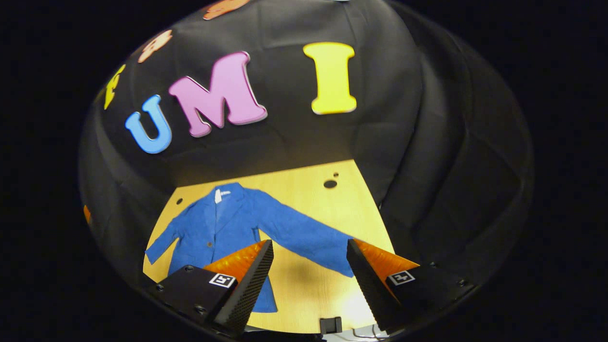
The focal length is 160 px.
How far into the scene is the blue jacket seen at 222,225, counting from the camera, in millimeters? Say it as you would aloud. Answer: five hundred two millimetres
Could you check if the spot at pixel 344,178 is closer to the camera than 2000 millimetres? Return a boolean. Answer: true
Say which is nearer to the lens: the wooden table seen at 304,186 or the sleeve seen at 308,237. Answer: the sleeve
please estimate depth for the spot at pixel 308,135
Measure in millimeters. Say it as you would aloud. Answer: five hundred seventy-nine millimetres
